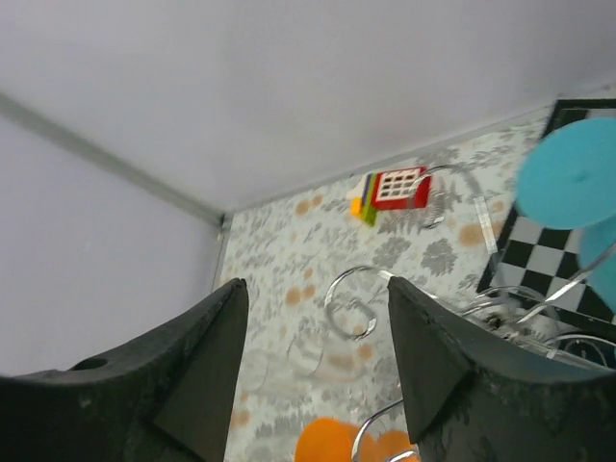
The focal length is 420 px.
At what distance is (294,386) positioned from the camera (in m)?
0.727

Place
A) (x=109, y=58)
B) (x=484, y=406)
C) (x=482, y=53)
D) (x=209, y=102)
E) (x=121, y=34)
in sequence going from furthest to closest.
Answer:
1. (x=209, y=102)
2. (x=109, y=58)
3. (x=121, y=34)
4. (x=482, y=53)
5. (x=484, y=406)

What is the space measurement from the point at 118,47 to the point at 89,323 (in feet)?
1.743

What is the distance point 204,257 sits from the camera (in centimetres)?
109.5

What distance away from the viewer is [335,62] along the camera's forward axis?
2.041 feet

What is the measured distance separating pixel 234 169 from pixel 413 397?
2.796 feet

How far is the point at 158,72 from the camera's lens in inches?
26.94

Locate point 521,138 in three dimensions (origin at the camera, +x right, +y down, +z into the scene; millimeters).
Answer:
(335, -146, 643)

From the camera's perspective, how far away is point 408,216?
0.721 meters

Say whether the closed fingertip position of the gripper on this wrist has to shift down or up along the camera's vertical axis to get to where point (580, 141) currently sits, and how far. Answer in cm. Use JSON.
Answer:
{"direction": "up", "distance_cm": 7.5}

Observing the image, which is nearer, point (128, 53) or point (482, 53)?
point (482, 53)

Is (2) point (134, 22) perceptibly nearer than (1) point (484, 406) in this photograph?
No

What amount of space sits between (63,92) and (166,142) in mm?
196

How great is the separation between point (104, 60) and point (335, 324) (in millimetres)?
573

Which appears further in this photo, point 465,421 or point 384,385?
point 384,385

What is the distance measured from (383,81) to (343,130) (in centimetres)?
13.8

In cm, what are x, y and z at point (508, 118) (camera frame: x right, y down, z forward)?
(32.8, -18.3, 66.9)

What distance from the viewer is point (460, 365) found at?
7.3 centimetres

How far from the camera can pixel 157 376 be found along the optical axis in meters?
0.070

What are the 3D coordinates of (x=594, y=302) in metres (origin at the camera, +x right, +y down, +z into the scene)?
(0.332, 0.083, 0.468)

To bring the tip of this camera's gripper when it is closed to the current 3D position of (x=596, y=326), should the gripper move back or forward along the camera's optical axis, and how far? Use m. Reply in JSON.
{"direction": "forward", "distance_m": 0.309}

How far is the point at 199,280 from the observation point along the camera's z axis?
3.514ft

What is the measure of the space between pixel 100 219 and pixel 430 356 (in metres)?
0.936

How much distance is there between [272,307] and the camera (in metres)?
0.841

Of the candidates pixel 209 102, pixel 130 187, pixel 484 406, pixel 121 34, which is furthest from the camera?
pixel 130 187

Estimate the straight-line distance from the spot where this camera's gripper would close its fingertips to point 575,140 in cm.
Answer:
20.6

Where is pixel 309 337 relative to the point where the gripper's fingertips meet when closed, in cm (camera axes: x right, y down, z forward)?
(0.0, 17.2, 59.9)
